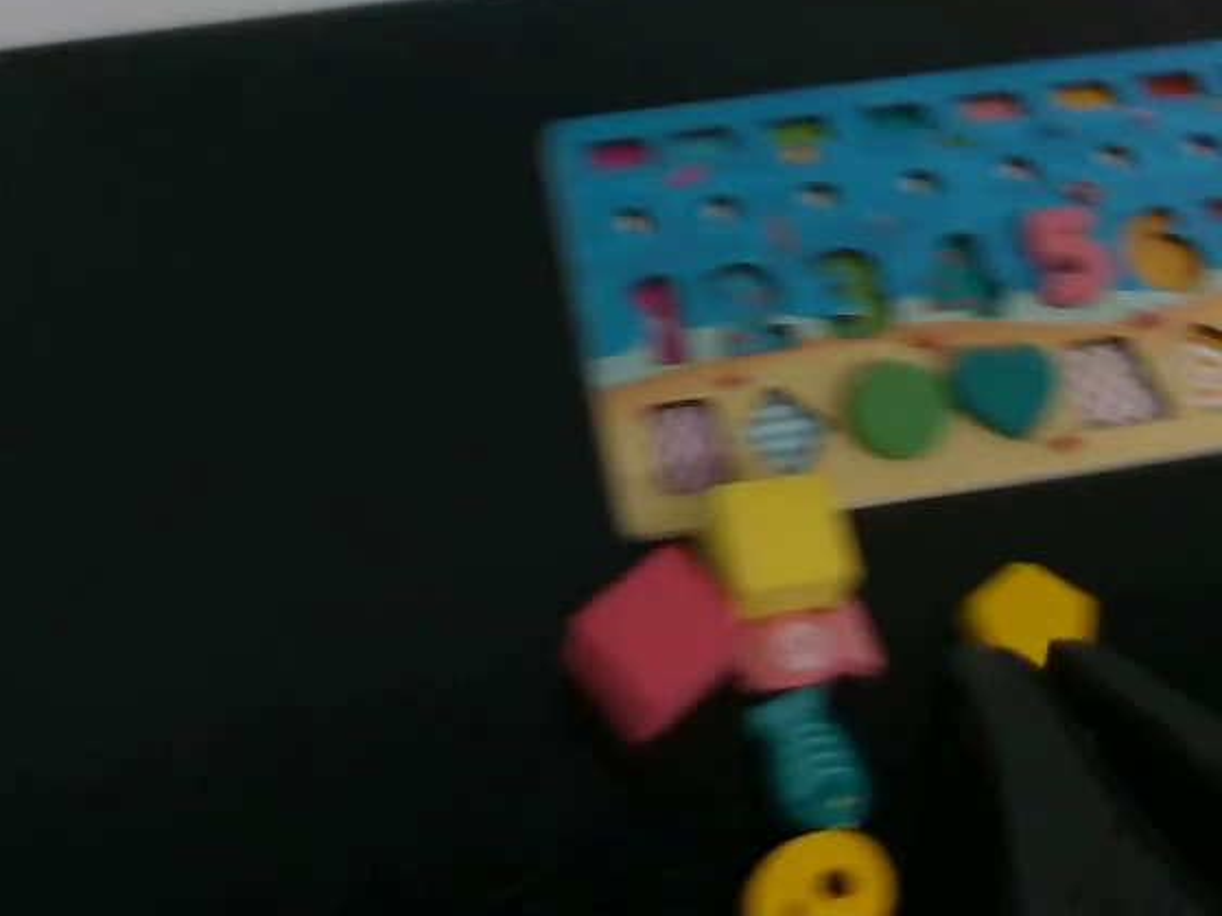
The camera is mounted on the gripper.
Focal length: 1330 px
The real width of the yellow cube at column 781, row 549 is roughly 4.4 centimeters.
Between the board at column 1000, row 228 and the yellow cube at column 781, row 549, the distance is 18.8 centimeters.
